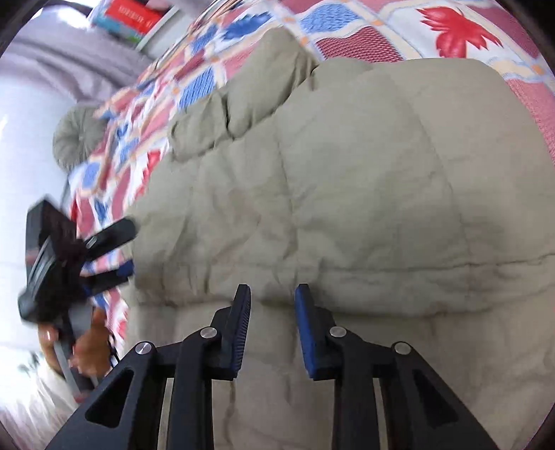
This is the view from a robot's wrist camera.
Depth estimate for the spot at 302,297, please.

About 0.100m

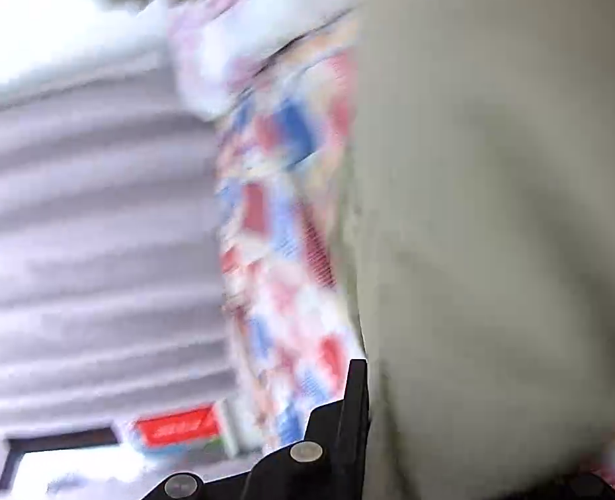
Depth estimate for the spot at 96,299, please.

About 1.015m

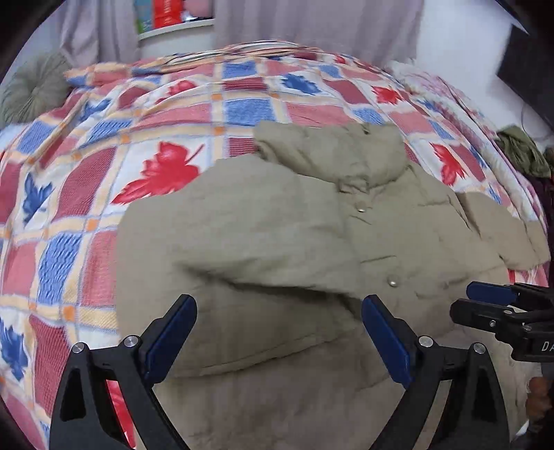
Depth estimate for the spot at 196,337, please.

About 0.134m

